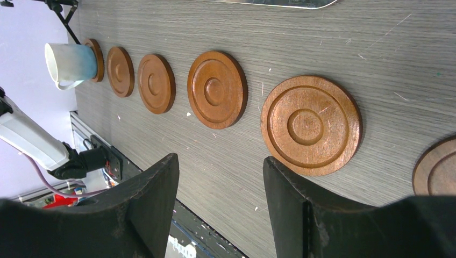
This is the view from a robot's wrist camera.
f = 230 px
How far should the end effector advance along its axis to be level with the coaster at (311, 116)? -> Roughly 0.088 m ahead of the tips.
Should you shift left or right to be lined up with the coaster at (311, 116)? -> Right, as far as I can tell.
